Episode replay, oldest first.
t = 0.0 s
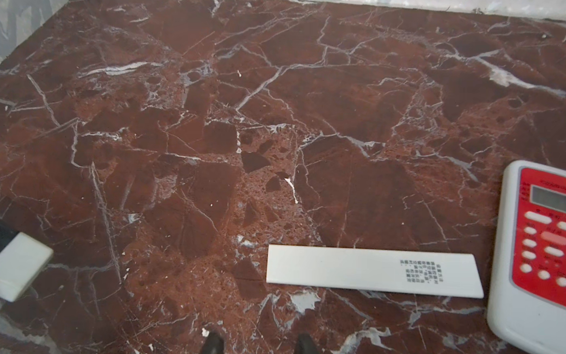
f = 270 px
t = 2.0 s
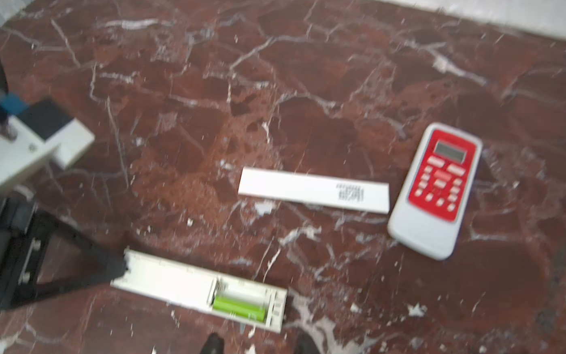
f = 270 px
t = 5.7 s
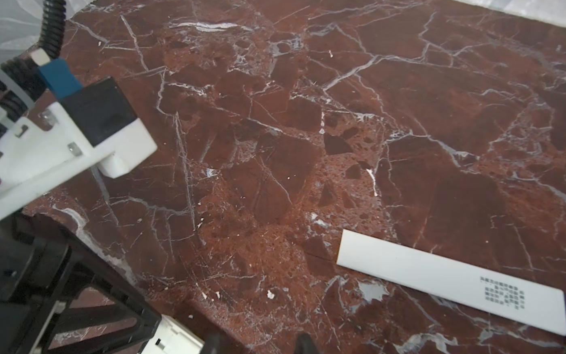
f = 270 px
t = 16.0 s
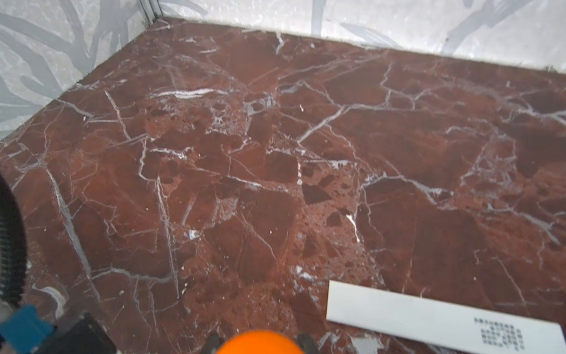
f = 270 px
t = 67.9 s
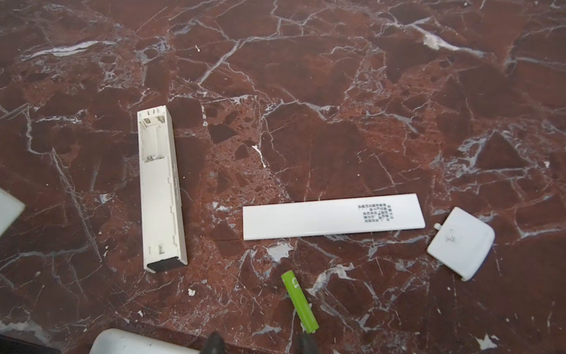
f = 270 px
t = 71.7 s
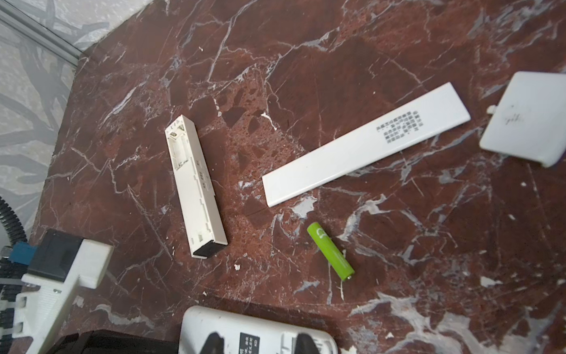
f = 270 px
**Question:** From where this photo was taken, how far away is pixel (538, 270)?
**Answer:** 15.4 cm

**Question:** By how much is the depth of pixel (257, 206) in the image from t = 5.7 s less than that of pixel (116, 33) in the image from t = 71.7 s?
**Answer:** 26.4 cm

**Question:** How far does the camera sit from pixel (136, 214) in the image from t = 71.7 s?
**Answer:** 32.6 cm

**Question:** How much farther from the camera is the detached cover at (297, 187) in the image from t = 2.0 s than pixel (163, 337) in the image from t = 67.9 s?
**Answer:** 9.1 cm

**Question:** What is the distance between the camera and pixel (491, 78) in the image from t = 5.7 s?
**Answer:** 32.0 cm

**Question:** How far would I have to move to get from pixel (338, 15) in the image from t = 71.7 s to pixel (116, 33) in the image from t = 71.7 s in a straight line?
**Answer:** 46.6 cm

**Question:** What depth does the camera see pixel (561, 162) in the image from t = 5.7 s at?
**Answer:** 26.8 cm

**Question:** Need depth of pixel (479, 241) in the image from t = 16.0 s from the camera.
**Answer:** 24.5 cm

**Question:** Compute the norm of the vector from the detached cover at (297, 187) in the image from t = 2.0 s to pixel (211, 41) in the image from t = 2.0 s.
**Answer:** 26.0 cm

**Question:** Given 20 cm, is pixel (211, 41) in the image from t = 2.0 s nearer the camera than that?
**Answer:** no

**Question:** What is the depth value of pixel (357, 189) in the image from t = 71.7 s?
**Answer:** 21.0 cm

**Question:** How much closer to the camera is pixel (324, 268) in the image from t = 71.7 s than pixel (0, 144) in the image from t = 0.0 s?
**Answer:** 10.5 cm

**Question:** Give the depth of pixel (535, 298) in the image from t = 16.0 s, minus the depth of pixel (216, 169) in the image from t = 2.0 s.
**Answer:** -8.4 cm

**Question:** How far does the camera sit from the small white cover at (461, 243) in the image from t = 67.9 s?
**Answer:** 23.1 cm

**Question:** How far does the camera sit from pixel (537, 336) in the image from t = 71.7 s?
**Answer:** 14.7 cm

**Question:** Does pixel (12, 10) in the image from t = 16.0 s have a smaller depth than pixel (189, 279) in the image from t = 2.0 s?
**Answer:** no

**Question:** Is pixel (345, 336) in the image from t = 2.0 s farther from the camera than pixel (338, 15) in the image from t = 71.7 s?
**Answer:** no

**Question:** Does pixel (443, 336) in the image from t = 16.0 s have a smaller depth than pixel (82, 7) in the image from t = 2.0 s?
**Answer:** yes

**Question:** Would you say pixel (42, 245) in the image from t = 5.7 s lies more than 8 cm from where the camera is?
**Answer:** yes

